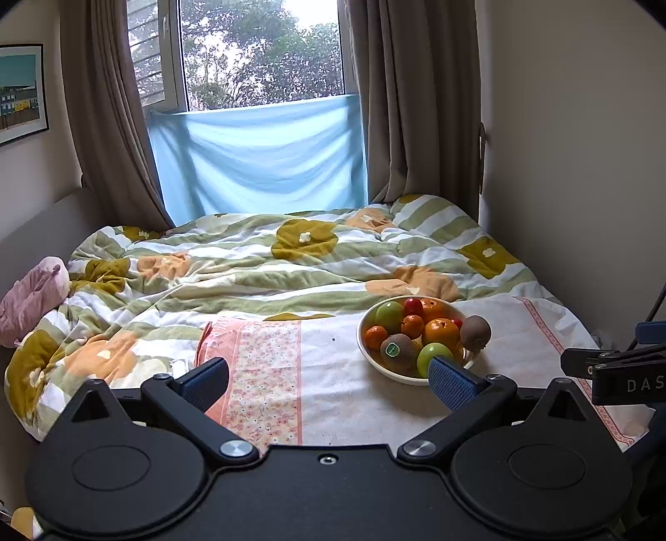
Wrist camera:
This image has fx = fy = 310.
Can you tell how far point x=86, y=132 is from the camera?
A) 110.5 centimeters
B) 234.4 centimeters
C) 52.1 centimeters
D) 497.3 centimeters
A)
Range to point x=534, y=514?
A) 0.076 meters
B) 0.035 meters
B)
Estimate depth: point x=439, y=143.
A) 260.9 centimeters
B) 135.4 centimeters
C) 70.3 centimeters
B)
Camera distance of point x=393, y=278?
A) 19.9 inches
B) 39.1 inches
B)
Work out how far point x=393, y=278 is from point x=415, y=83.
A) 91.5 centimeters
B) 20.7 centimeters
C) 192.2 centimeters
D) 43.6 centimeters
A)
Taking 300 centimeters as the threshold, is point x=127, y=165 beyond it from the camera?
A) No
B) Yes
A)
